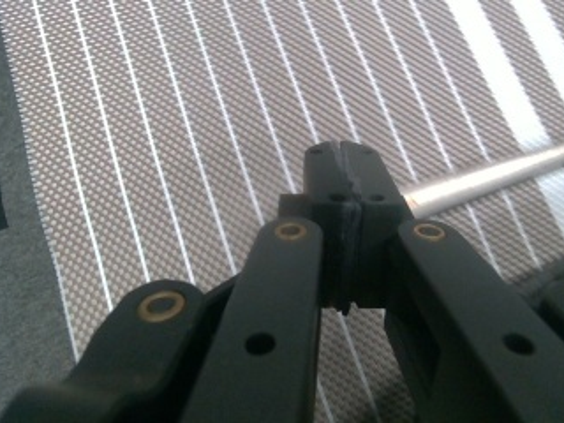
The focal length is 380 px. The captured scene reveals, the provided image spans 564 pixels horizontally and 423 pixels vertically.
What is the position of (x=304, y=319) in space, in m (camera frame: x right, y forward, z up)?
(0.003, 0.058, -0.016)

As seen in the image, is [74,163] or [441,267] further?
[74,163]

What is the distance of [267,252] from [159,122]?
76 millimetres

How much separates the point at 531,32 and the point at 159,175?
139mm

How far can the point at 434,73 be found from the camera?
0.128m

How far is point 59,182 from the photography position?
0.414 ft

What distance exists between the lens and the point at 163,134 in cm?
12.8

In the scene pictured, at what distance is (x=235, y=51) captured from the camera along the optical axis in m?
0.133

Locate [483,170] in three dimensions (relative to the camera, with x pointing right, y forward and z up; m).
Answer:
(0.066, 0.120, 0.014)

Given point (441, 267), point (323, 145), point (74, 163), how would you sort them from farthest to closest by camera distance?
point (74, 163), point (323, 145), point (441, 267)

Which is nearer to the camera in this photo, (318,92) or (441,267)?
(441,267)

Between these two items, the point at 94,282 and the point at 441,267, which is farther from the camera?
the point at 94,282

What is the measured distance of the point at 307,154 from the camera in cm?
10.3

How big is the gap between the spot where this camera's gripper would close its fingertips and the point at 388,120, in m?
0.039

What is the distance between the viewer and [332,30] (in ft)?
0.438

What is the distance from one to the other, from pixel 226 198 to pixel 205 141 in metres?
0.020

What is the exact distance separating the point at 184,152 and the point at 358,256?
69mm

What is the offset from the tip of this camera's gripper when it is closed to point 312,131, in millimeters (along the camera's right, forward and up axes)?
(-3, 19, 22)

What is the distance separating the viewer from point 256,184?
0.402ft

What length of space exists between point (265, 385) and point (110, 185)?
97 mm

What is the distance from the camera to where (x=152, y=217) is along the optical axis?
0.400 ft

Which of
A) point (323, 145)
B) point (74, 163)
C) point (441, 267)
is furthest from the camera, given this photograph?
point (74, 163)

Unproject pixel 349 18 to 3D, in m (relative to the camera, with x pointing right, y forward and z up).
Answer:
(0.024, 0.134, 0.069)

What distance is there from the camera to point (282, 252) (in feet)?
0.241

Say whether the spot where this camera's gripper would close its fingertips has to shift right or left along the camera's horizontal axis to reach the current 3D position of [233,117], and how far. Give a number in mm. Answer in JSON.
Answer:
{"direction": "left", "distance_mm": 29}

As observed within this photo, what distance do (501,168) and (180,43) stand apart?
11.6cm

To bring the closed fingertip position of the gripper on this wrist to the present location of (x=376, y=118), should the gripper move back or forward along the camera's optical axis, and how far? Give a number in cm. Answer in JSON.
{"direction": "forward", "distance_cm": 1.9}
